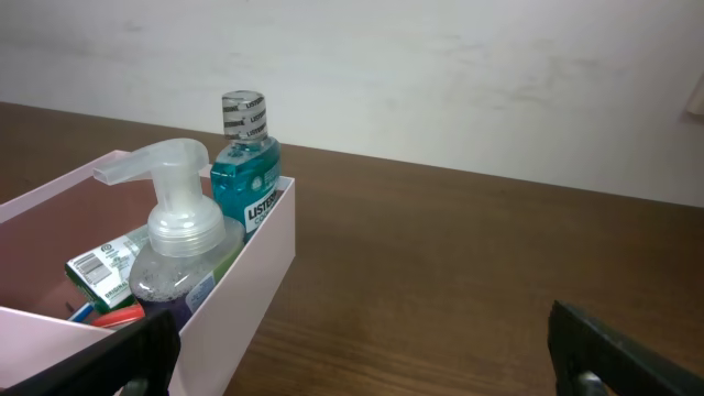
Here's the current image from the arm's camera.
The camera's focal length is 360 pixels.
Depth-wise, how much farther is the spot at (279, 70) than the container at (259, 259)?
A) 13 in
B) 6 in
A) 13 in
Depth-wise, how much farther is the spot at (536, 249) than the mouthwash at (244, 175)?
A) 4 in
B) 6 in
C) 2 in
B) 6 in
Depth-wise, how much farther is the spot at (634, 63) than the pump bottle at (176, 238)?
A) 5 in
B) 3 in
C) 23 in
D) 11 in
D) 11 in
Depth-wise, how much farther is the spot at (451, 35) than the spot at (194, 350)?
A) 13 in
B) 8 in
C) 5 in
A) 13 in
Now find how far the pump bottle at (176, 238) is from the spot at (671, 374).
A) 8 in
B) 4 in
A) 8 in
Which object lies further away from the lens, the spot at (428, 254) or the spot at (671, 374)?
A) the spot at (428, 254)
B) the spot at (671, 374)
A) the spot at (428, 254)
